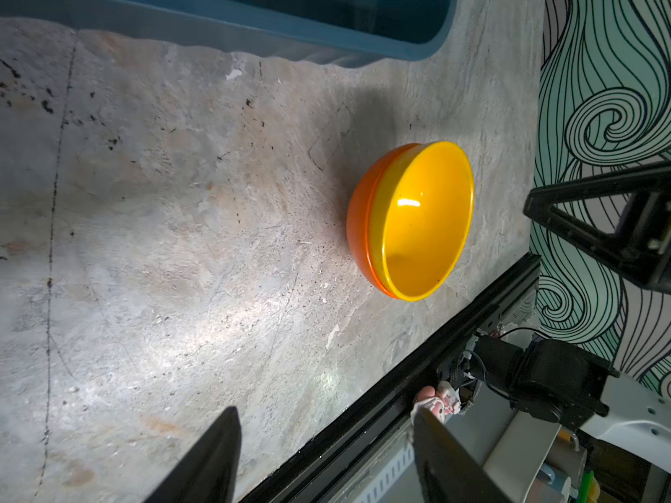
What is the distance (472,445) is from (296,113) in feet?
1.95

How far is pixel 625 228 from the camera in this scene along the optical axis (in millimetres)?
185

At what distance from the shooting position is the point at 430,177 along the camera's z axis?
240mm

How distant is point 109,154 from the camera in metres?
0.14

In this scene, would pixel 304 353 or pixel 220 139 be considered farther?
pixel 304 353

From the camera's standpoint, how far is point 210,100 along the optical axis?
170 millimetres

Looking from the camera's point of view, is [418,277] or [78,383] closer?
[78,383]

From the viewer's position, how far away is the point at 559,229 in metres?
0.20

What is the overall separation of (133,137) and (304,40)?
3.98 inches

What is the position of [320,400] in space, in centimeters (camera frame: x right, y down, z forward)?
(-1.5, 13.1, 26.1)

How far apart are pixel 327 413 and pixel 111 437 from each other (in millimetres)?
172

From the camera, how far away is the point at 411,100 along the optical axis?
0.29 m

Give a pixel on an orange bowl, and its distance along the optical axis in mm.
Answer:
(358, 218), 201 mm

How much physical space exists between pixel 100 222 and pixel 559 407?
1.462ft

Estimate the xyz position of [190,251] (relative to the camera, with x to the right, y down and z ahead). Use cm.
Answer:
(-9.1, 0.0, 17.3)

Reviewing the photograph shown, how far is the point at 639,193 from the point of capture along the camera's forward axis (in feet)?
0.59

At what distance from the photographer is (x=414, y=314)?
0.34 meters

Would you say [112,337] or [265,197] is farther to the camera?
[265,197]
